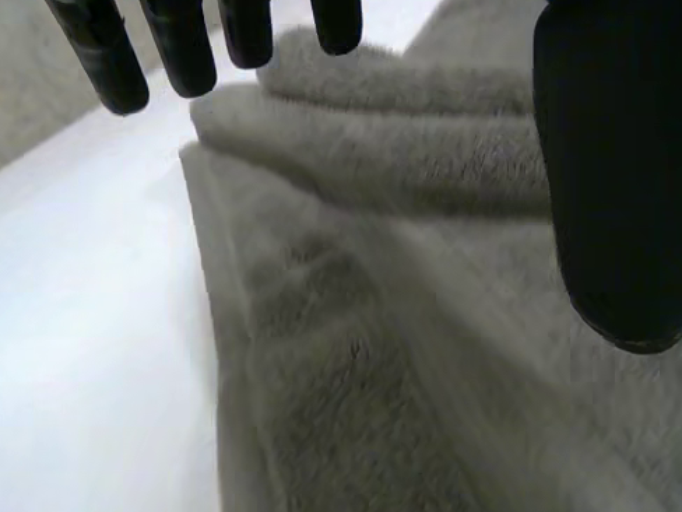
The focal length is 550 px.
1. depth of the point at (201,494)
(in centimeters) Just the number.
17.9
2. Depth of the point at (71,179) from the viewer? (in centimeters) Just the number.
45.8
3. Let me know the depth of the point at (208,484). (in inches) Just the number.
7.1
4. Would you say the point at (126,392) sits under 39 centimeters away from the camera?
Yes.
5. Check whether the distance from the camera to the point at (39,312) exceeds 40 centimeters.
No.
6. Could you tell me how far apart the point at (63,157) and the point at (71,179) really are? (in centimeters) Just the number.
8.2
